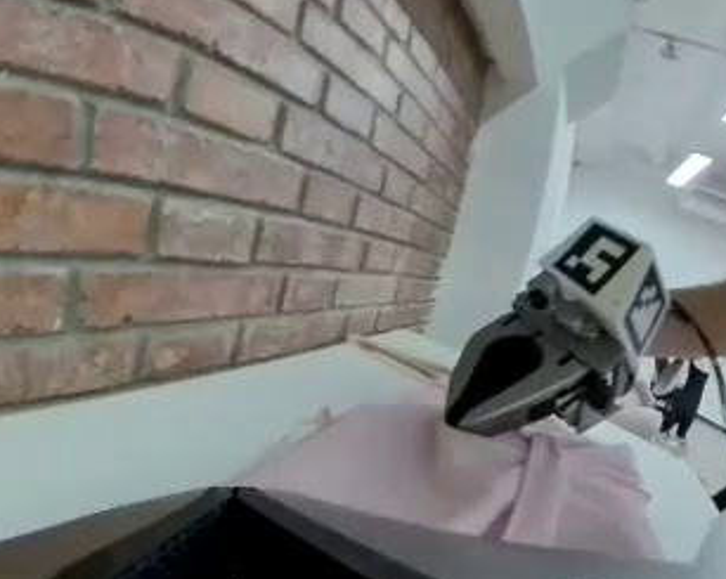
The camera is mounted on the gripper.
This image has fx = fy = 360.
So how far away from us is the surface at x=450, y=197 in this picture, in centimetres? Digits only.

86.8

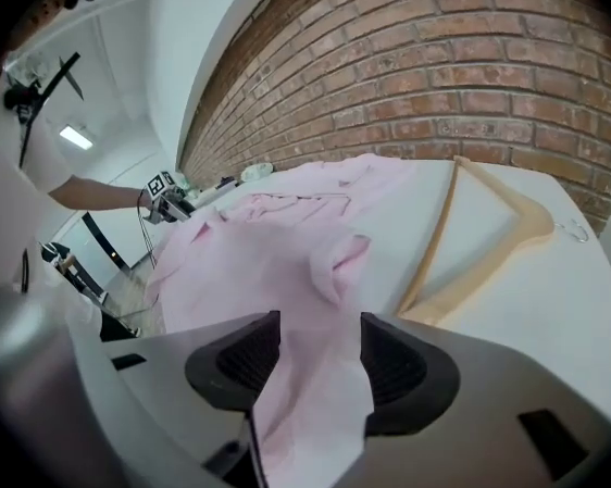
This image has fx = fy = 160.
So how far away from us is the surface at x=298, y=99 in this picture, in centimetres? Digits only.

46.1

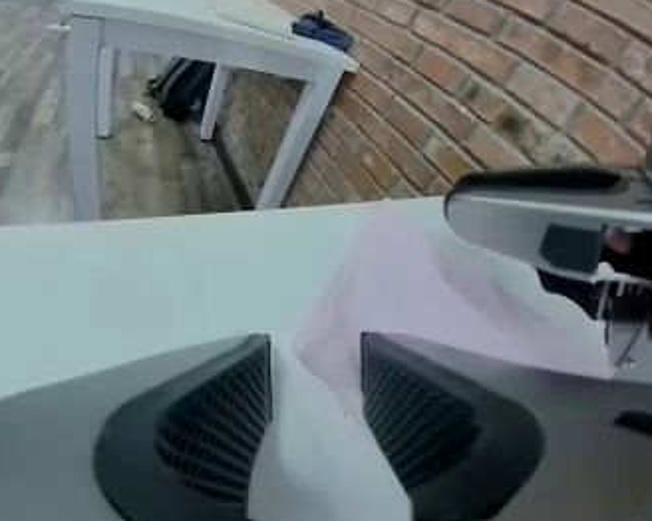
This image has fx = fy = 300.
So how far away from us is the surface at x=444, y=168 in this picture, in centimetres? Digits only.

49.8

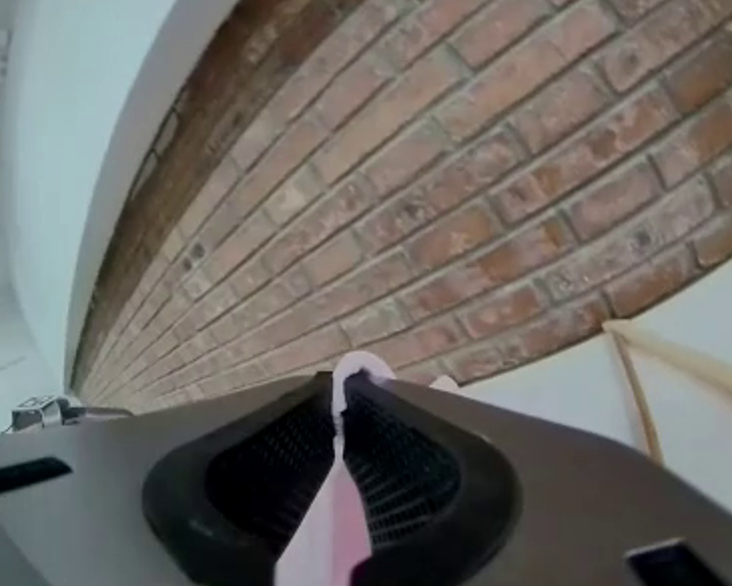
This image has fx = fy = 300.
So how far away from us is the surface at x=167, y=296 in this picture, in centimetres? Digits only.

72.3

